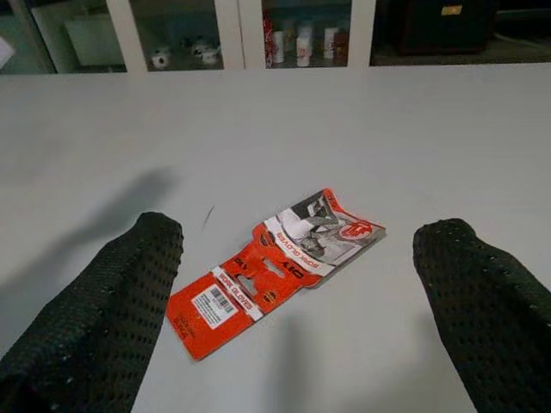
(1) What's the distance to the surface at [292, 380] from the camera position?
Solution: 16.2 centimeters
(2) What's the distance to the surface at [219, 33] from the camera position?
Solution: 92.9 centimeters
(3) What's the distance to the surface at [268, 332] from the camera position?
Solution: 18.3 centimeters
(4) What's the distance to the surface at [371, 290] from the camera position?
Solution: 19.8 centimeters
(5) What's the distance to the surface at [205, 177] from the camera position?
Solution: 31.2 centimeters
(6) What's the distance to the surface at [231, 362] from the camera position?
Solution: 17.2 centimeters
